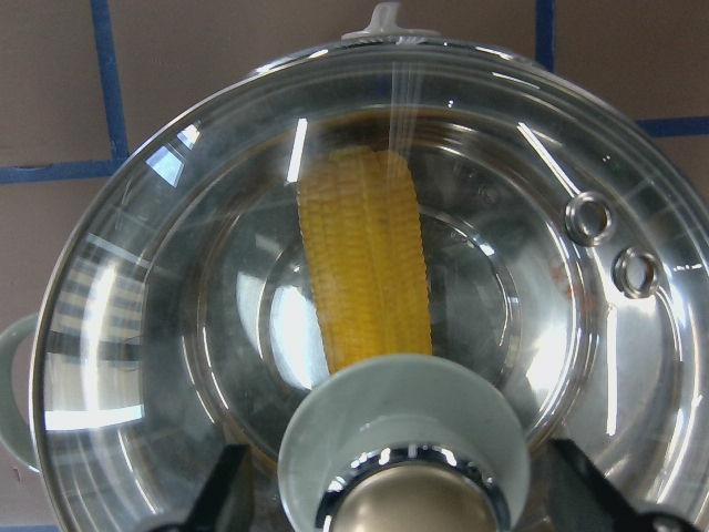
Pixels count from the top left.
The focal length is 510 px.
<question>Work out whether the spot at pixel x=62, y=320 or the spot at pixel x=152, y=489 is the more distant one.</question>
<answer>the spot at pixel x=152, y=489</answer>
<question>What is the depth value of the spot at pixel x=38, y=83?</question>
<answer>28.6 centimetres</answer>
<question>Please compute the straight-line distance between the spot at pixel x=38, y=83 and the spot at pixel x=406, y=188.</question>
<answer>22.6 centimetres</answer>
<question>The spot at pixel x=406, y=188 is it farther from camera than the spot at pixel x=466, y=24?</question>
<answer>no</answer>
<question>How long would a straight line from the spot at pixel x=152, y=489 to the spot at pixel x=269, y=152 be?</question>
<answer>13.7 centimetres</answer>
